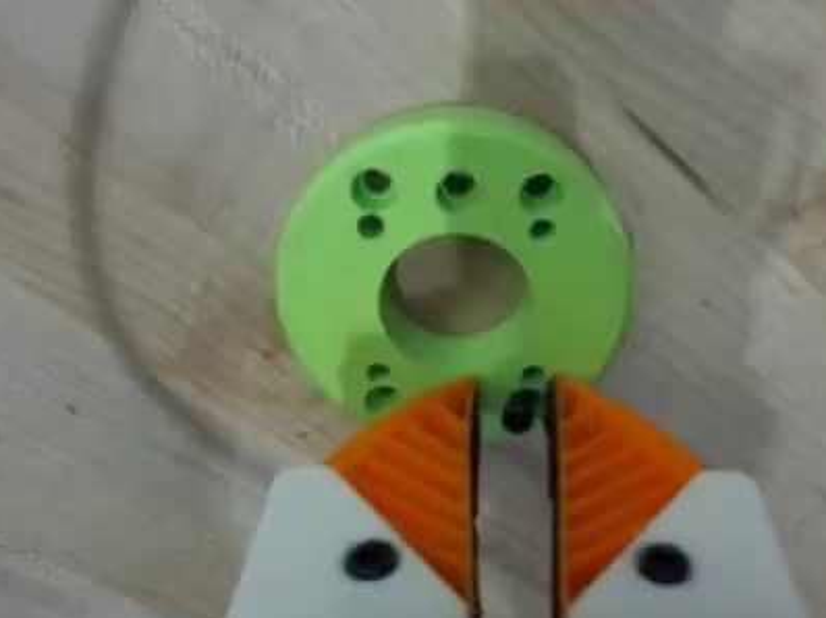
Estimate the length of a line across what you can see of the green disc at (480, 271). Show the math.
Real span ≈ 8.5 cm
Edges: (278, 243), (629, 293)
Apparent span = sqrt((629 - 278)^2 + (293 - 243)^2) = 355 px
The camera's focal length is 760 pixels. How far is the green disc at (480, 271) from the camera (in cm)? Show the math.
Depth = focal length * real span / apparent span = 760 * 8.5 / 355 = 18.2 cm
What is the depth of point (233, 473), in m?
0.236
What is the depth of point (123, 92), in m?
0.178
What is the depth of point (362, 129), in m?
0.179
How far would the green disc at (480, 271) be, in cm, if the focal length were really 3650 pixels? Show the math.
Depth = focal length * real span / apparent span = 3650 * 8.5 / 355 = 87.4 cm
